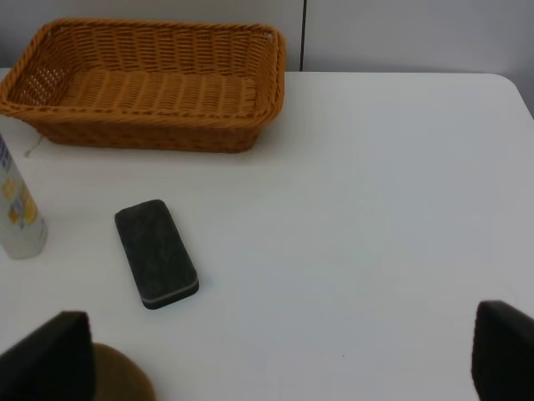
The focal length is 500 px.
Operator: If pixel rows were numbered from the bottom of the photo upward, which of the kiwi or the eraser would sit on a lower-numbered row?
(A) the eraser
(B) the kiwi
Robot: B
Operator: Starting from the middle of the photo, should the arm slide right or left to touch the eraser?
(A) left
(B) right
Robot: A
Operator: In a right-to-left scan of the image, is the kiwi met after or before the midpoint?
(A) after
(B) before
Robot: A
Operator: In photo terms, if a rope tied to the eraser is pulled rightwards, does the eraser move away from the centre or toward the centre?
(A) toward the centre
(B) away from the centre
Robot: A
